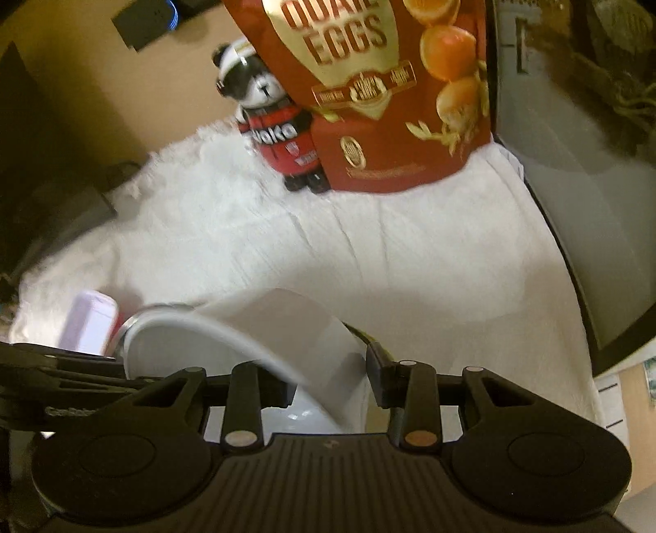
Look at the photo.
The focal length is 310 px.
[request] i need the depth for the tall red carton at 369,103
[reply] It's 27.6 centimeters away.
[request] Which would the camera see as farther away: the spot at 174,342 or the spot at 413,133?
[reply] The spot at 413,133 is further away.
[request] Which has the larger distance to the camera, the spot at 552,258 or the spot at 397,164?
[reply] Farther: the spot at 397,164
